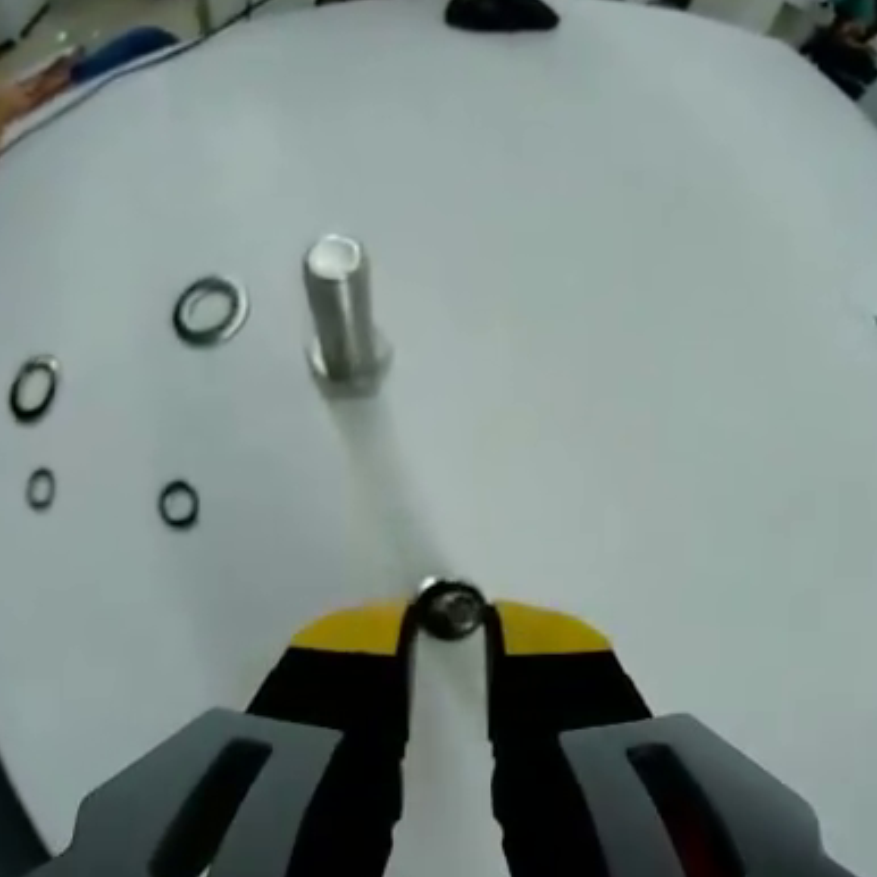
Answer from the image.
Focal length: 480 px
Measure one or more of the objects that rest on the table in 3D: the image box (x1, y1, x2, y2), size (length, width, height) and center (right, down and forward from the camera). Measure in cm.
silver metal bolt: [304, 234, 391, 395]; [2.3, 2.2, 6.8]; [-3.1, -3.4, 15.6] cm

